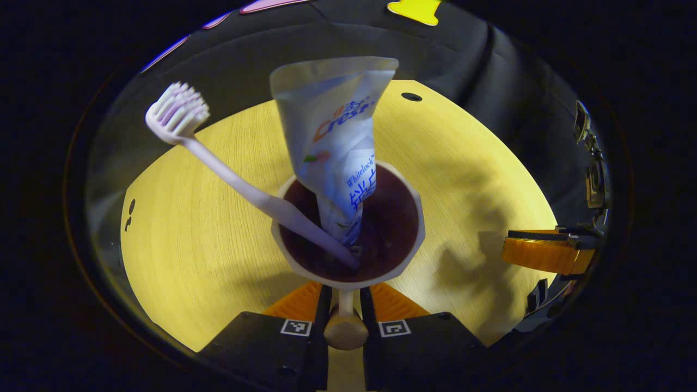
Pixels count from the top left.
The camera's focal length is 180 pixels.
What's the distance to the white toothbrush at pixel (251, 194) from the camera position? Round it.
about 0.06 meters
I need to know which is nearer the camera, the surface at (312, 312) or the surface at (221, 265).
the surface at (312, 312)
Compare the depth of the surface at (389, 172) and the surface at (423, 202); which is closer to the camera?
the surface at (389, 172)
